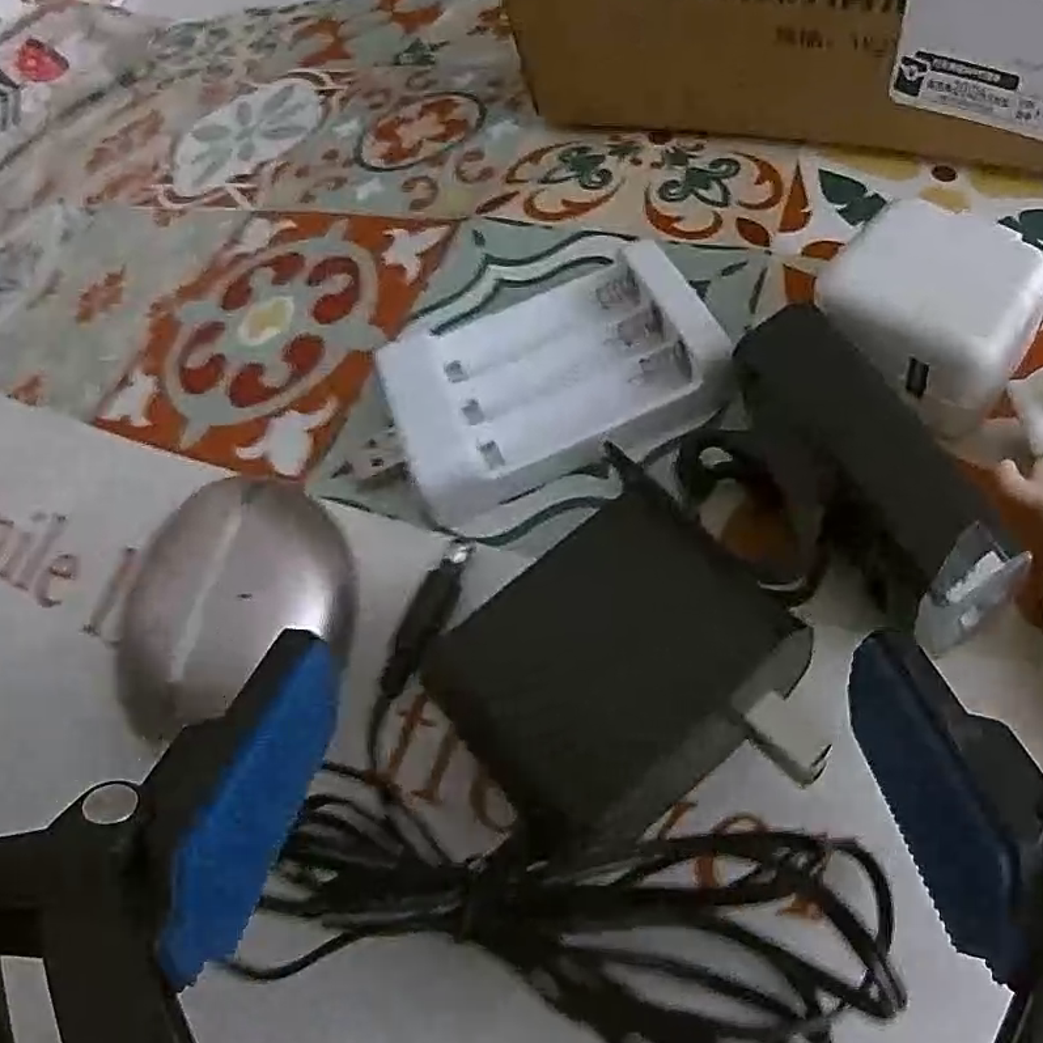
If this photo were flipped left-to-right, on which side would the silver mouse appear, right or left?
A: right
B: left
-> A: right
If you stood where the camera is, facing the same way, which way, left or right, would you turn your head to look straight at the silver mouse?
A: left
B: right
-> A: left
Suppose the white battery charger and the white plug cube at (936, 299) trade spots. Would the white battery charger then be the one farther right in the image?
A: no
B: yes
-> B: yes
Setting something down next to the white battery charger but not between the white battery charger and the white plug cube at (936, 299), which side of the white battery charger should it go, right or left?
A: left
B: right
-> A: left
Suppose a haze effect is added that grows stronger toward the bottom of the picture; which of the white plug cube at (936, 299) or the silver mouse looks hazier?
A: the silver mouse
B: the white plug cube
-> A: the silver mouse
